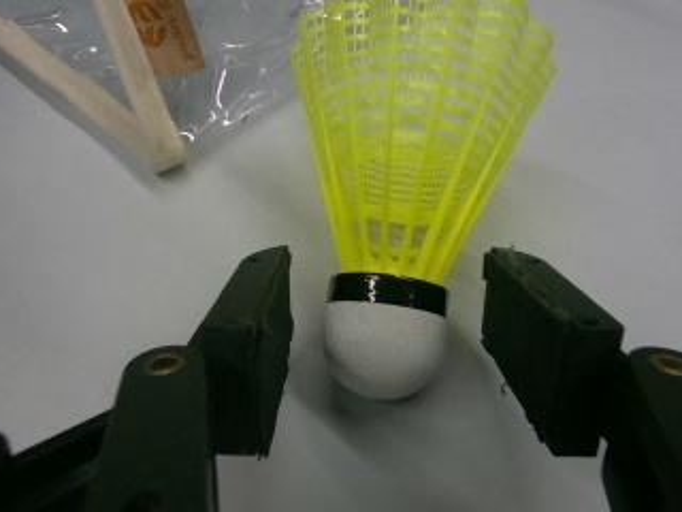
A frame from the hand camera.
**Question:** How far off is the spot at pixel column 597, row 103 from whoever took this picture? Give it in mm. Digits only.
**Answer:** 157

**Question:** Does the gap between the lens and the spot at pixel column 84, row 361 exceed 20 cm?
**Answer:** no

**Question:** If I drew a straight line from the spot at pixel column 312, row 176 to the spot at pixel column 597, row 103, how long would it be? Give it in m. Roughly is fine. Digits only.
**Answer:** 0.10

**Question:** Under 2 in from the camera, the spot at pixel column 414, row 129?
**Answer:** no

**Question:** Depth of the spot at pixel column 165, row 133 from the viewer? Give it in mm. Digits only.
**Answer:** 136

